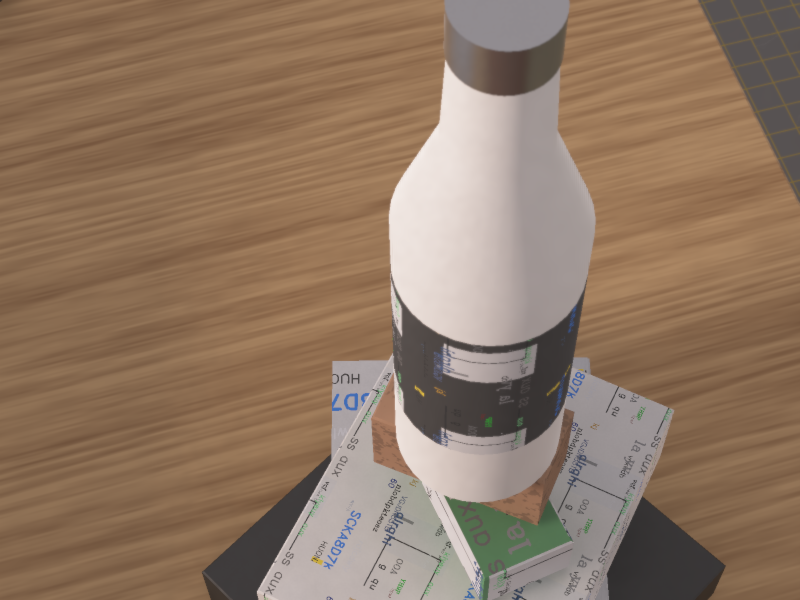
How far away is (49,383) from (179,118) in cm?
17.3

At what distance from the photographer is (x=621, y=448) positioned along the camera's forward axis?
2.118 feet

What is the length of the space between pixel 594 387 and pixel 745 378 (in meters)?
0.156

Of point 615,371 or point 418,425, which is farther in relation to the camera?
point 615,371

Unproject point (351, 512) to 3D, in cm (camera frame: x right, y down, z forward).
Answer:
(-1.9, 8.5, 63.3)

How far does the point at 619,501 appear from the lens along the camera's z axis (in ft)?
2.079

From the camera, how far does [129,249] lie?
2.725ft

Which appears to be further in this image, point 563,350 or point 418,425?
point 418,425

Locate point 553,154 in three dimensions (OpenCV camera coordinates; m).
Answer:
(0.041, -0.039, 0.422)

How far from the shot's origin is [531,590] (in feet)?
2.018

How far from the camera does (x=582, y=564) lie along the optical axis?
62.0 cm

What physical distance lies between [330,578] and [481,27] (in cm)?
30.3

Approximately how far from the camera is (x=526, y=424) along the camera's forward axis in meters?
0.516

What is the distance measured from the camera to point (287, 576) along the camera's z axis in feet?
2.032

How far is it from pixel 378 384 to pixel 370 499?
52mm

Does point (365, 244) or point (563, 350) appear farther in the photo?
point (365, 244)

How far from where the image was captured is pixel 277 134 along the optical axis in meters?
0.868
